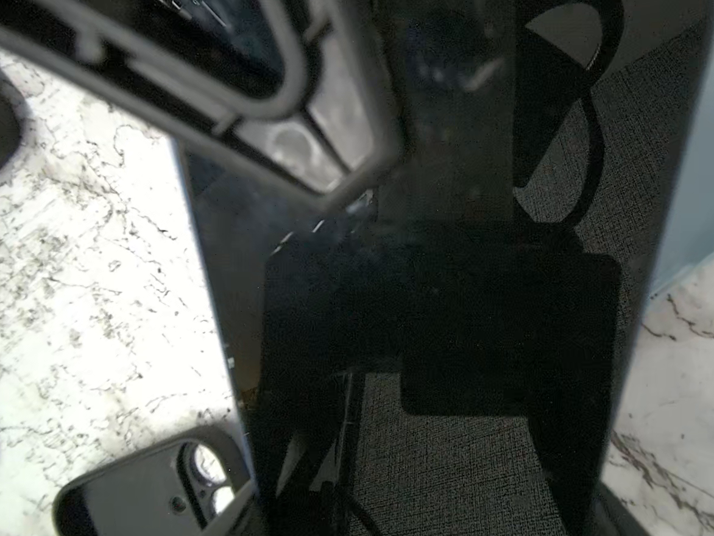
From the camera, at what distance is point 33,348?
0.183 meters

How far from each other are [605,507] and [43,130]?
21.9cm

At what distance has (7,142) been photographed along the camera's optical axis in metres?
0.179

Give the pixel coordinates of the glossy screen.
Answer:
(462, 333)

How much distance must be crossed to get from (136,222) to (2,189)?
56 mm

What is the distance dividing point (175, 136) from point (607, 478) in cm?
16.1

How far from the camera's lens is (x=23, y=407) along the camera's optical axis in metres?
0.185

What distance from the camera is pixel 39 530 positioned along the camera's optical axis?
7.25 inches

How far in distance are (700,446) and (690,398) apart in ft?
0.055

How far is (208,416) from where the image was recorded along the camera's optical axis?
16.7 centimetres

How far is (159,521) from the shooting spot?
0.549 ft

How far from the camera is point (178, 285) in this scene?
169 mm

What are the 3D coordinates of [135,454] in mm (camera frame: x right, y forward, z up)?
(-78, 165, -64)

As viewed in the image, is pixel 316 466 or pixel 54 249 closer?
pixel 316 466

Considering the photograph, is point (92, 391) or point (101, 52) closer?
point (101, 52)

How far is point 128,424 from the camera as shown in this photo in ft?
0.572

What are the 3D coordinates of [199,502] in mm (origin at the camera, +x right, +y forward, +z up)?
(-57, 165, -82)
